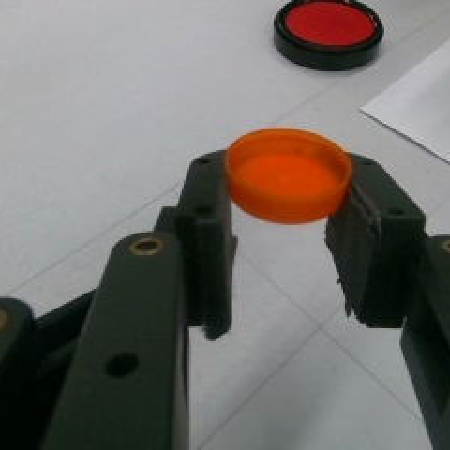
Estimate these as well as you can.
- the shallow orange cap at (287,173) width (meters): 0.031
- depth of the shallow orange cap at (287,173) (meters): 0.109
